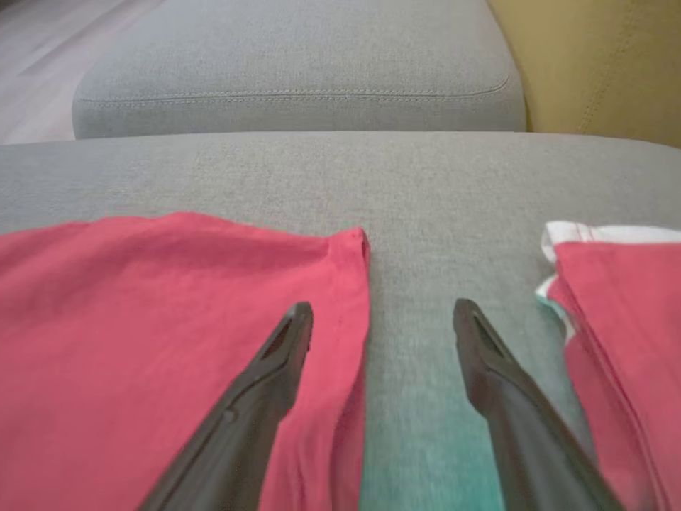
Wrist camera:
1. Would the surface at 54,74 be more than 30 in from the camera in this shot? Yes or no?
yes
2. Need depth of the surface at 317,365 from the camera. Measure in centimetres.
Roughly 12.5 cm.
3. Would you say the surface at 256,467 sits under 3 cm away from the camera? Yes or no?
no
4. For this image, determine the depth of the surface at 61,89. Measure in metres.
1.282 m from the camera.
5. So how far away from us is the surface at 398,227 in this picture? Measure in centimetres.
18.1 cm or so.
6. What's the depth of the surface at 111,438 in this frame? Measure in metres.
Roughly 0.121 m from the viewpoint.
